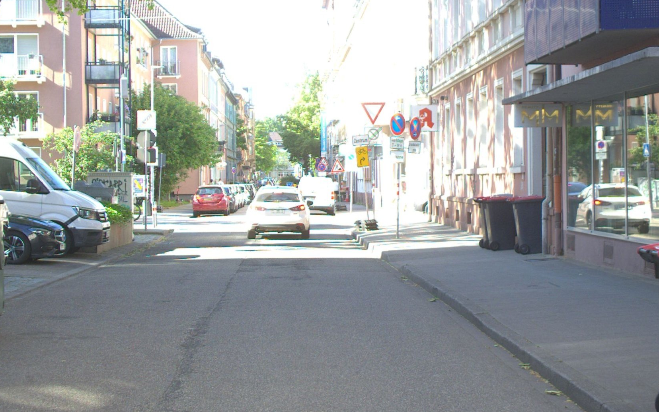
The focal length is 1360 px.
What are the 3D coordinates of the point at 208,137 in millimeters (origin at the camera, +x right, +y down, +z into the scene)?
(-6876, -3900, 77476)

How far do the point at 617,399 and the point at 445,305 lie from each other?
832 centimetres

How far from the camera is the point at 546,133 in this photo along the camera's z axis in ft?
88.2

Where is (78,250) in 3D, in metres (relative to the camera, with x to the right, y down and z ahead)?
(-4.98, 0.87, 27.02)

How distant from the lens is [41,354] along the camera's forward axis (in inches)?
494

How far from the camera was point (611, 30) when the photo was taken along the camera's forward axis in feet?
55.0

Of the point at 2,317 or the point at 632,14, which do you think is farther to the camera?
the point at 632,14

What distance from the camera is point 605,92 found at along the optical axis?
64.7ft

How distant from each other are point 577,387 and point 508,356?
250 cm

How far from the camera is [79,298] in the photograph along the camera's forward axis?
18.9m

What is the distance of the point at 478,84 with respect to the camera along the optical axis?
3644cm

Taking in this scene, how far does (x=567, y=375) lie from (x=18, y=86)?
52.3m

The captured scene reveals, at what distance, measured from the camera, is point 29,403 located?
9.68 m

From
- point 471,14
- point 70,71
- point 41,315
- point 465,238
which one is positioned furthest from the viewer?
point 70,71

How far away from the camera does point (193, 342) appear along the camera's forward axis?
1343 centimetres

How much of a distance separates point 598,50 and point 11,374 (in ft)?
34.9

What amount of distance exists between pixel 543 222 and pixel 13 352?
1410 cm

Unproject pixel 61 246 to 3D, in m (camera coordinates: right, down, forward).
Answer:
(-5.20, 0.77, 26.37)

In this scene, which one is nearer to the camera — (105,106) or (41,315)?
(41,315)

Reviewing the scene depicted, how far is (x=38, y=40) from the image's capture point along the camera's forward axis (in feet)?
223

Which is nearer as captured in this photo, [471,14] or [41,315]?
[41,315]

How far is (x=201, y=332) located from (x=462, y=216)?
86.6 feet

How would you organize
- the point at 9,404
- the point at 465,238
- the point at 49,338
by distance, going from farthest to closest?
1. the point at 465,238
2. the point at 49,338
3. the point at 9,404
